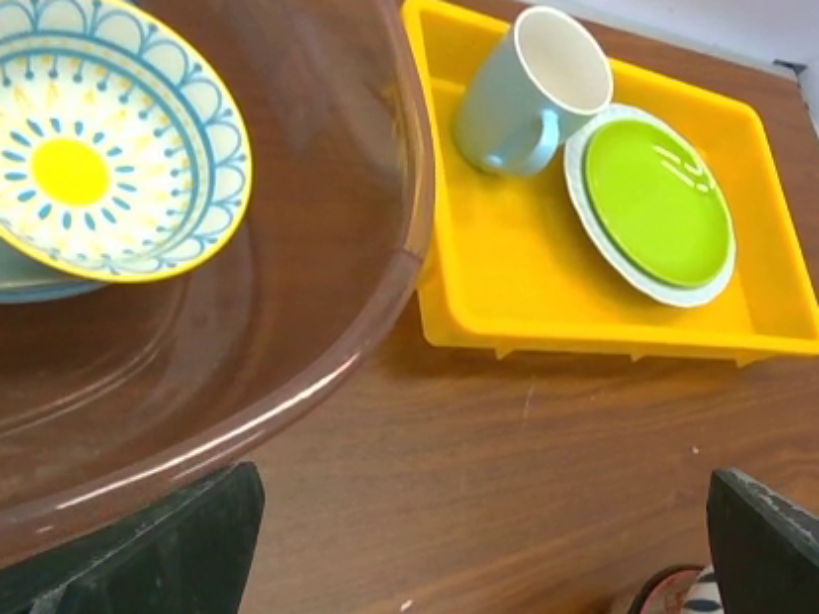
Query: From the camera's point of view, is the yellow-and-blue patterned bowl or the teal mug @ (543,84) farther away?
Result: teal mug
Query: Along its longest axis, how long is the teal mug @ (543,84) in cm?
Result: 11.7
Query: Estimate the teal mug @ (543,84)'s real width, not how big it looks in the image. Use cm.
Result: 7.5
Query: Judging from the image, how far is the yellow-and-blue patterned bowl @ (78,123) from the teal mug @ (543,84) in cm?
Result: 29.4
